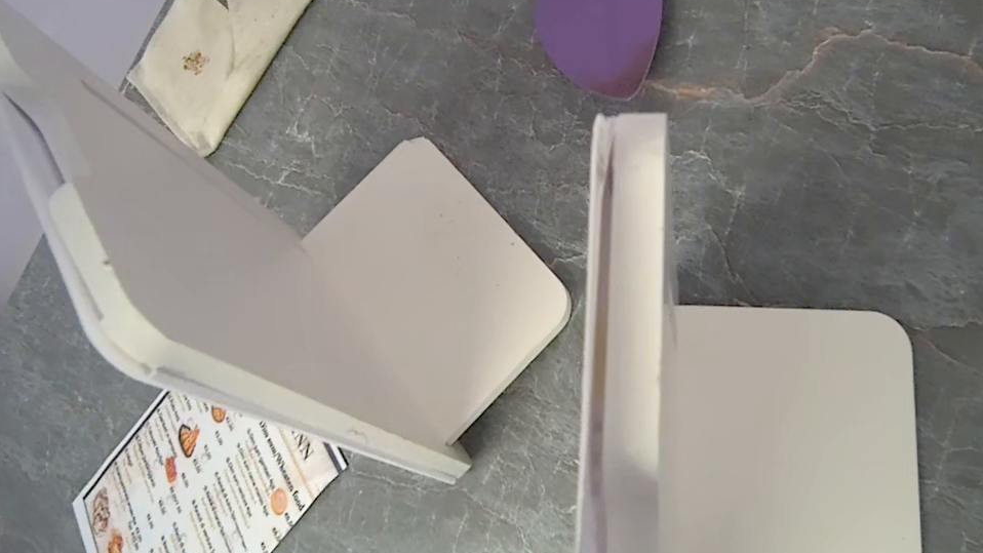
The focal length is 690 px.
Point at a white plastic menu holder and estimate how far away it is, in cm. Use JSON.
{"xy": [403, 365], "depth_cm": 36.3}
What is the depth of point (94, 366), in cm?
50.1
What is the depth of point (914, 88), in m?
0.294
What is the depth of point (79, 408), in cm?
49.9
